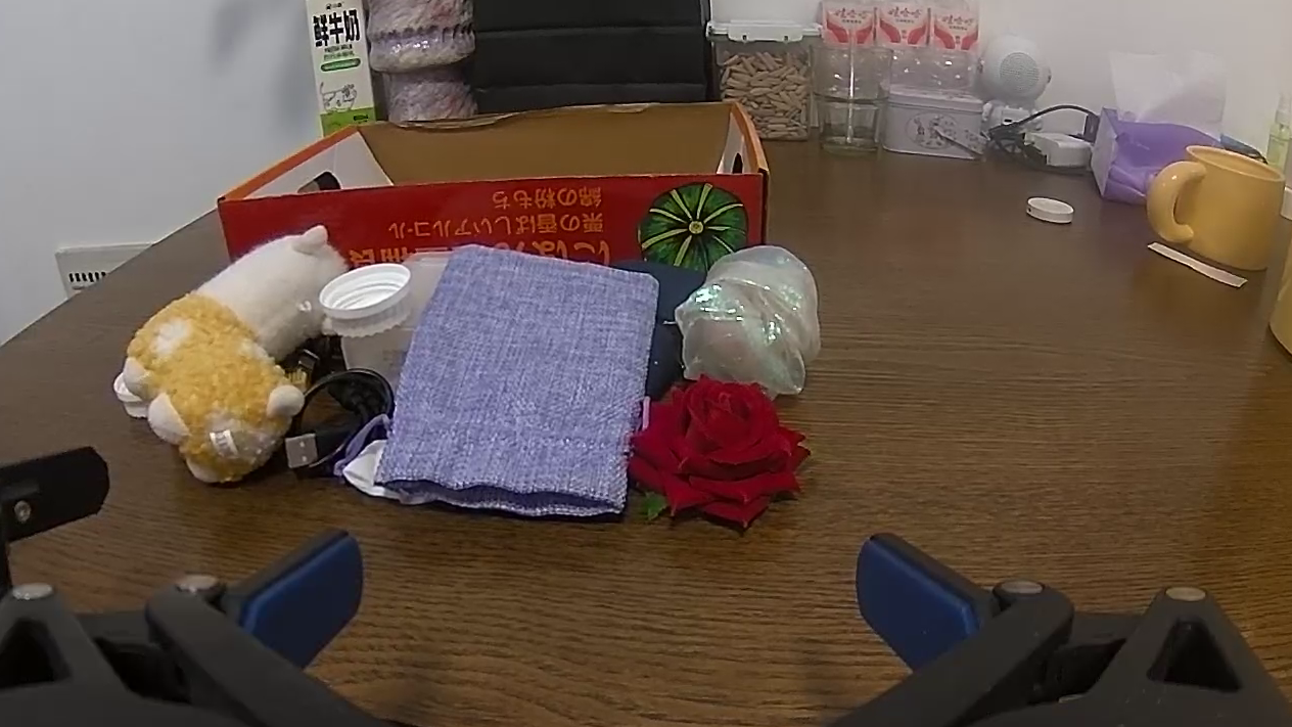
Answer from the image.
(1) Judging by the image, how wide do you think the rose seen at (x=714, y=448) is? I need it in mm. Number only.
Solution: 50
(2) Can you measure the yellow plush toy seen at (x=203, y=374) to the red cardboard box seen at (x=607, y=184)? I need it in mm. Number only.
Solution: 224
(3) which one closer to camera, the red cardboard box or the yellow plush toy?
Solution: yellow plush toy
